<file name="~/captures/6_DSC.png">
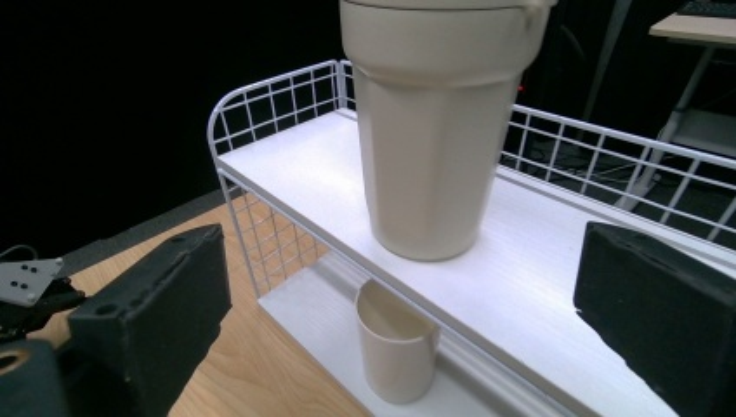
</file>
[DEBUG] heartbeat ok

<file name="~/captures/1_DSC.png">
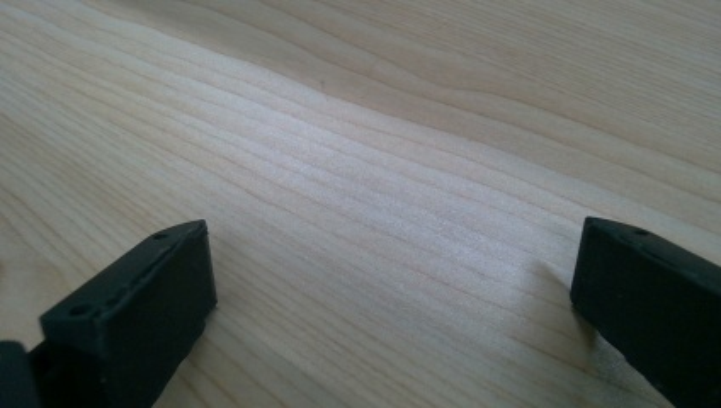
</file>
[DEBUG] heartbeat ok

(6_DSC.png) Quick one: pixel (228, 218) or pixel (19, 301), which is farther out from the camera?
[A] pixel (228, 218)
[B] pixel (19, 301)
[A] pixel (228, 218)

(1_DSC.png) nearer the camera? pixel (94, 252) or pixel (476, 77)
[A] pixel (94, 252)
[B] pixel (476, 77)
[A] pixel (94, 252)

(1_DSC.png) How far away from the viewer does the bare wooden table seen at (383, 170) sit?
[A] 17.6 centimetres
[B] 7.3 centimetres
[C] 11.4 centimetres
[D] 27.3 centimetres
[C] 11.4 centimetres

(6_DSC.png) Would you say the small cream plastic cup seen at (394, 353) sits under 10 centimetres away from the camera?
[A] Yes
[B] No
[B] No

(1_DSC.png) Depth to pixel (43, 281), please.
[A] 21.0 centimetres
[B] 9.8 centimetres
[B] 9.8 centimetres

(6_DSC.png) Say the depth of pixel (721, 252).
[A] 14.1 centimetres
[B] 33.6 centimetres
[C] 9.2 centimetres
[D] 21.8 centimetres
[D] 21.8 centimetres

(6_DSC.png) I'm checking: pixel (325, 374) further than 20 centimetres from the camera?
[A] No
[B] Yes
[B] Yes

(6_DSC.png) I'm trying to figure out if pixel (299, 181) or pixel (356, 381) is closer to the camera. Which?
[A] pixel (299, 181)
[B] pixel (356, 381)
[A] pixel (299, 181)

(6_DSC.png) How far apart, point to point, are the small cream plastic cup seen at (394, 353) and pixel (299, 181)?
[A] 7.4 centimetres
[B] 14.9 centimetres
[B] 14.9 centimetres

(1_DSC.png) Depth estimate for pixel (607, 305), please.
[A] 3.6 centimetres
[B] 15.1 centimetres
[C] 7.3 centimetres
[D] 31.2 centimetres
[C] 7.3 centimetres

